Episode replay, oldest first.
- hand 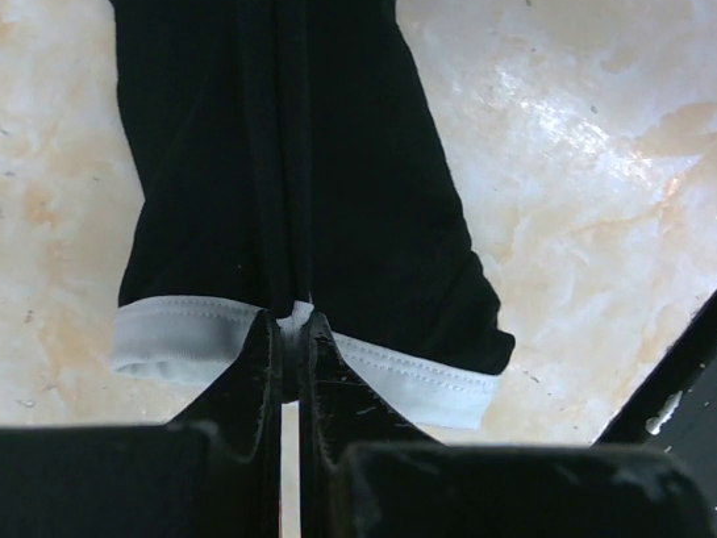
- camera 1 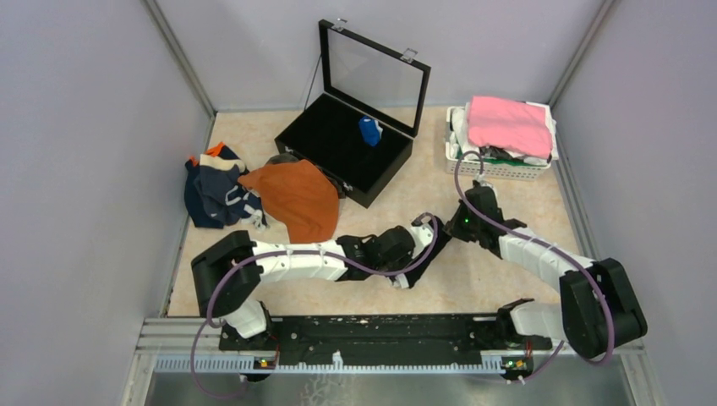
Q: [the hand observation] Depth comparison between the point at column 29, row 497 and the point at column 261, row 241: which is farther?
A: the point at column 261, row 241
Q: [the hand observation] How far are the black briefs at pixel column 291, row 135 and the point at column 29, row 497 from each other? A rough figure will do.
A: approximately 0.14 m
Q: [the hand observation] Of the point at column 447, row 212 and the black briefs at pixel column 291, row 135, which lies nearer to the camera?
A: the black briefs at pixel column 291, row 135
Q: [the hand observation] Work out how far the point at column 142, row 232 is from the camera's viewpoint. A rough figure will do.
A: approximately 0.16 m
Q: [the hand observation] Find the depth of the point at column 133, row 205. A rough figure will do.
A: approximately 0.19 m
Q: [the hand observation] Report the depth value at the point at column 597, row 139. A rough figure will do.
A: approximately 0.19 m
